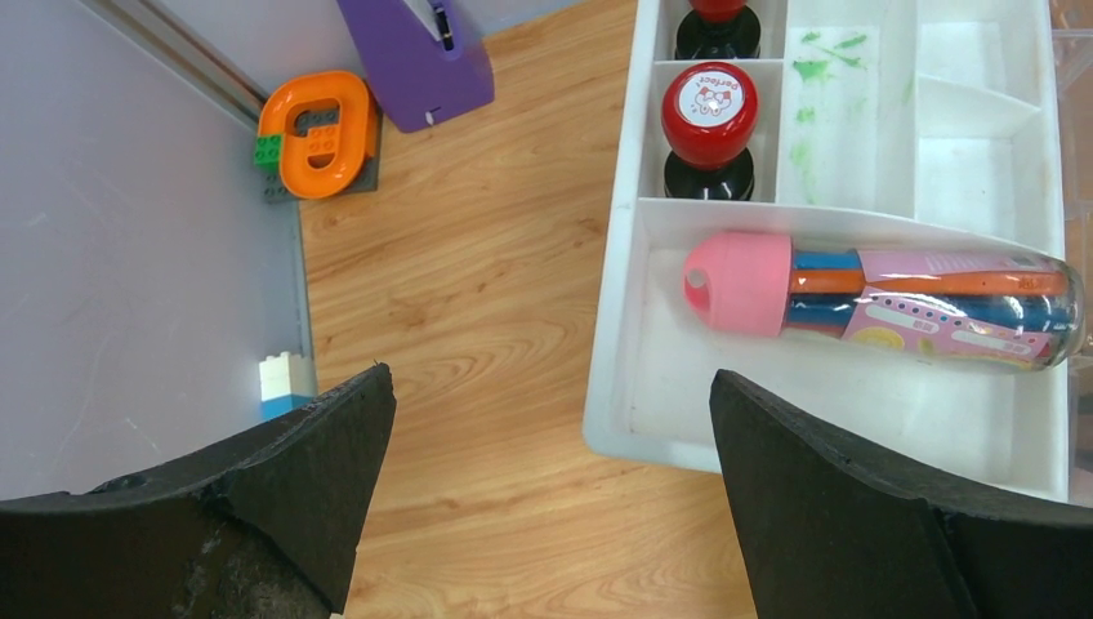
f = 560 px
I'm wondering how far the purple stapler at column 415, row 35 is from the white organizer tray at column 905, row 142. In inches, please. roughly 15.5 inches
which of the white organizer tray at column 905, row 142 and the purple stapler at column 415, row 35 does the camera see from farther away the purple stapler
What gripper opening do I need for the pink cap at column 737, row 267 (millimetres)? roughly 42 millimetres
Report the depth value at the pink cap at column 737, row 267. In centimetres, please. roughly 21.6 centimetres
